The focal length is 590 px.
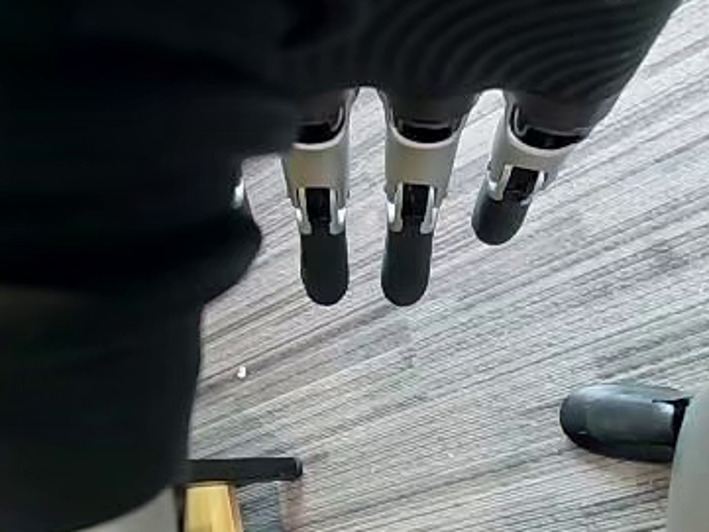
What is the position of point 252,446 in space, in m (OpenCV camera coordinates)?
(-0.128, 0.226, 0.729)

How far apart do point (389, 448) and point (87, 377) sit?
61.4 centimetres

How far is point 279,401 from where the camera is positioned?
0.722 m

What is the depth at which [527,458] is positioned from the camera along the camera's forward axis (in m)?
0.552

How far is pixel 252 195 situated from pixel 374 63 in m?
0.778

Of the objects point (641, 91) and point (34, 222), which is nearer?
point (34, 222)

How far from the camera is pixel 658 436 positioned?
476mm

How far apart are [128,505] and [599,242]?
1.887 ft

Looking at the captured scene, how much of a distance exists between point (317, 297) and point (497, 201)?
0.055 m

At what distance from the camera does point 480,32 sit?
6.3 cm

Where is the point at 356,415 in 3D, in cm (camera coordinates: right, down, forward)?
(0.2, 17.0, 66.1)

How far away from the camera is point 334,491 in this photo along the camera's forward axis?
25.71 inches

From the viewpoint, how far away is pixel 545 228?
600 mm

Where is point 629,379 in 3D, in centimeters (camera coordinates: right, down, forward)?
(24.8, 10.3, 52.5)

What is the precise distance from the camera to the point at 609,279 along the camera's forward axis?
0.554m

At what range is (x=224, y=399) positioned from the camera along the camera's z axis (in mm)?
769

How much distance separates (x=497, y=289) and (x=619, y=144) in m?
0.179

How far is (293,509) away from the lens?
26.58 inches

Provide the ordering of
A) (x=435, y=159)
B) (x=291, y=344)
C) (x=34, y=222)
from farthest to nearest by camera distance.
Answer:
(x=291, y=344), (x=435, y=159), (x=34, y=222)

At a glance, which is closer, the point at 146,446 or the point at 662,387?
the point at 146,446

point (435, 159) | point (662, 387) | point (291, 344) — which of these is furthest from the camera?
point (291, 344)

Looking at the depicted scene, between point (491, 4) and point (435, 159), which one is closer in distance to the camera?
point (491, 4)
